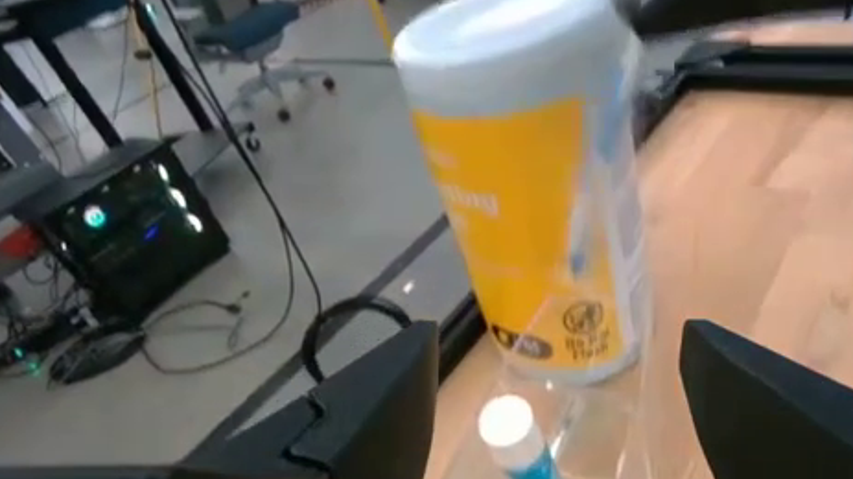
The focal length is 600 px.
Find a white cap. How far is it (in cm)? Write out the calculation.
Location: (511, 435)
Edge pixels: (493, 398), (527, 465)
Apparent span = √((527 − 493)² + (465 − 398)²) = 75 px
Real span ≈ 2.9 cm
Distance = focal length × real span / apparent span = 600 × 2.9 / 75 = 23.2 cm
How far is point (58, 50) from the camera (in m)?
2.38
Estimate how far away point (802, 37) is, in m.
0.64
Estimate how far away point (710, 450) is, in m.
0.10
